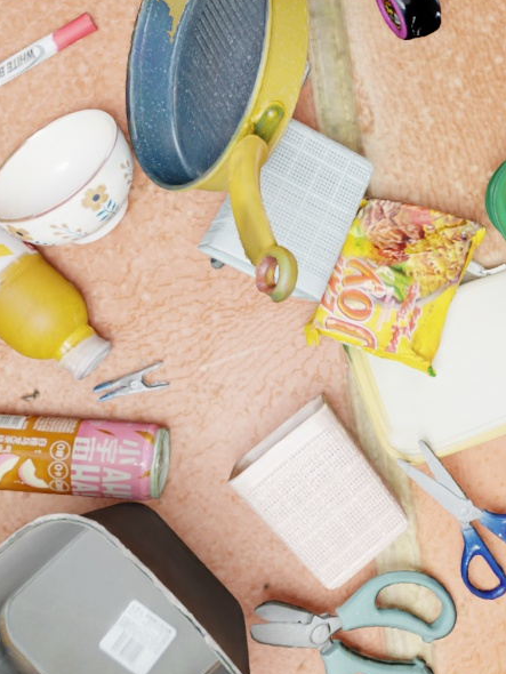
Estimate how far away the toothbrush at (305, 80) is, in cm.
82.6
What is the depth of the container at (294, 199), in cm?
78.3
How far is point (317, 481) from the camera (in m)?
0.74
